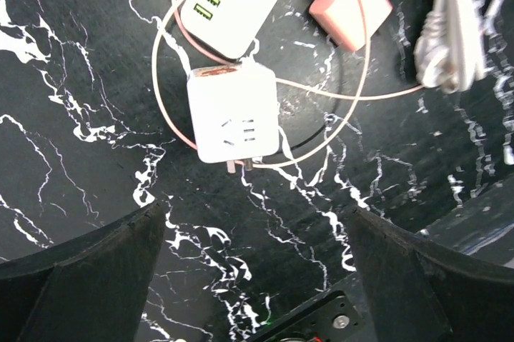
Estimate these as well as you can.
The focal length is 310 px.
<question>If this image were displayed mirrored, would the pink charger show up on the right or left half?</question>
<answer>left</answer>
<question>Should a gripper that must stay clear of the pink charger avoid moving right from the white power strip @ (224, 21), as seen by the camera?</question>
<answer>yes</answer>
<question>In a Cartesian frame with y pointing up over the image, would subtracting the y of the white power strip from the y of the white cube adapter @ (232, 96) give a positive or negative number?</question>
<answer>negative</answer>
